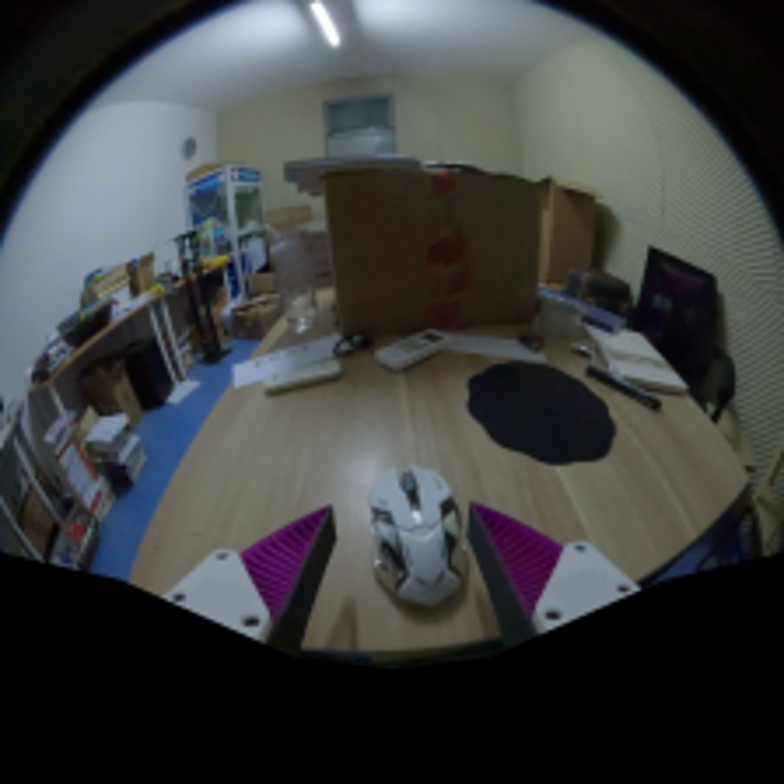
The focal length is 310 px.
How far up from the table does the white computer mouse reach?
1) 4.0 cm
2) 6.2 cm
1
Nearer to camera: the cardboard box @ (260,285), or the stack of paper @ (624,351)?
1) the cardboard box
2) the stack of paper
2
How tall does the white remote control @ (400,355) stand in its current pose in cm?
1.7 cm
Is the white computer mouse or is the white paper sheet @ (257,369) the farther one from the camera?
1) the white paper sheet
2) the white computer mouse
1
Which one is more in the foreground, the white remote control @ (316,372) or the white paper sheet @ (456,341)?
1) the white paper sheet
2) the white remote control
2
